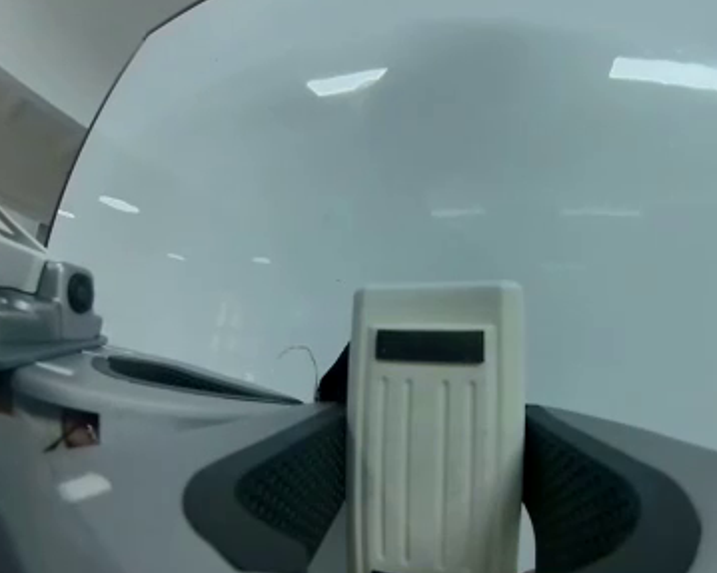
Relative to the camera, point <158, 310> sits at a depth of 33.0 centimetres.
Depth comparison of point <500, 480> and point <156, 226>: the farther is point <156, 226>.
The estimated depth of point <498, 504> from the camera is 6.0 centimetres.
Point <498, 504> lies at a distance from point <500, 480> of about 0.6 centimetres.
